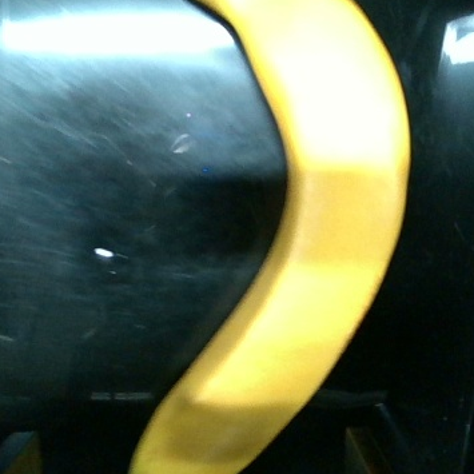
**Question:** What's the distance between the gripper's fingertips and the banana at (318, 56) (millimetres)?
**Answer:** 125 millimetres

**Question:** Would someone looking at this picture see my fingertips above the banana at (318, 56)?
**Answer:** no

